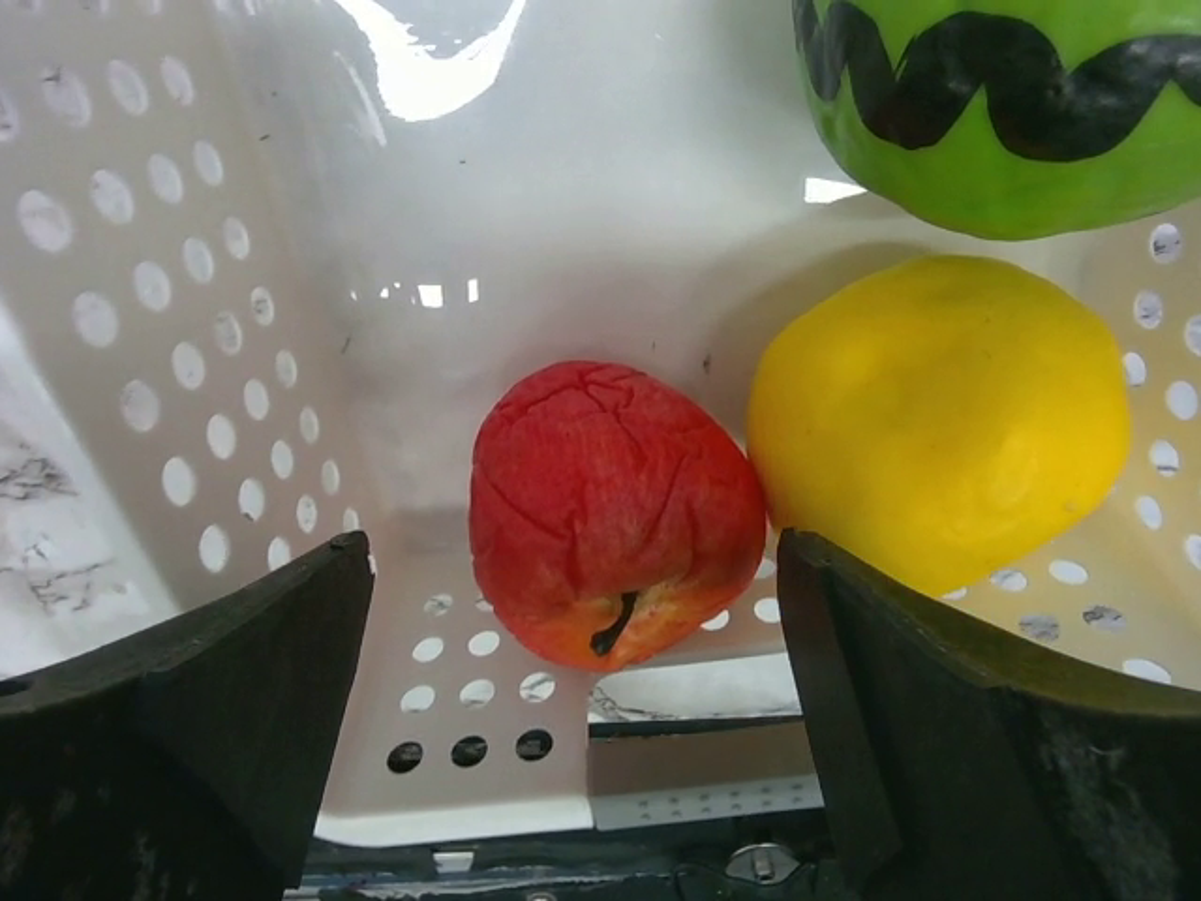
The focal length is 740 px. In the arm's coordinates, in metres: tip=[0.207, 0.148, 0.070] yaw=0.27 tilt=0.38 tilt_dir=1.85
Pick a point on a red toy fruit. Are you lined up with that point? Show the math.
Red toy fruit: pixel (620, 517)
Where the gripper would land: (577, 552)
Gap right in the image ≈ 0.009 m
Gap up in the image ≈ 0.012 m
Image right, in the arm's axes = (cos(yaw), sin(yaw)) = (cos(0.27), sin(0.27)) = (0.964, 0.267)
Image up, in the arm's axes = (-sin(yaw), cos(yaw)) = (-0.267, 0.964)
Move = gap right × image right + gap up × image up = 0.009 × (0.964, 0.267) + 0.012 × (-0.267, 0.964) = (0.005, 0.014) m
Goal = tip + move = (0.207, 0.148) + (0.005, 0.014) = (0.212, 0.162) m
Distance to move = √(0.005² + 0.014²) = 0.015 m
Lined up (within 0.02 m)? 0.015 < 0.02, so yes
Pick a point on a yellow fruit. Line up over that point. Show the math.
Yellow fruit: pixel (941, 413)
Where the gripper would land: (577, 552)
Gap right in the image ≈ 0.068 m
Gap up in the image ≈ 0.030 m
Image right, in the arm's axes = (cos(yaw), sin(yaw)) = (cos(0.27), sin(0.27)) = (0.964, 0.267)
Image up, in the arm's axes = (-sin(yaw), cos(yaw)) = (-0.267, 0.964)
Move = gap right × image right + gap up × image up = 0.068 × (0.964, 0.267) + 0.030 × (-0.267, 0.964) = (0.058, 0.047) m
Goal = tip + move = (0.207, 0.148) + (0.058, 0.047) = (0.265, 0.195) m
Distance to move = √(0.058² + 0.047²) = 0.075 m
Lined up before the move (within 0.02 m)? 0.075 ≥ 0.02, so no
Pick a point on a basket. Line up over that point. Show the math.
Basket: pixel (303, 226)
Where the gripper would land: (577, 552)
Gap right in the image ≈ -0.063 m
Gap up in the image ≈ 0.056 m
Image right, in the arm's axes = (cos(yaw), sin(yaw)) = (cos(0.27), sin(0.27)) = (0.964, 0.267)
Image up, in the arm's axes = (-sin(yaw), cos(yaw)) = (-0.267, 0.964)
Move = gap right × image right + gap up × image up = -0.063 × (0.964, 0.267) + 0.056 × (-0.267, 0.964) = (-0.076, 0.037) m
Goal = tip + move = (0.207, 0.148) + (-0.076, 0.037) = (0.131, 0.185) m
Distance to move = √((-0.076)² + 0.037²) = 0.085 m
Lined up before the move (within 0.02 m)? 0.085 ≥ 0.02, so no
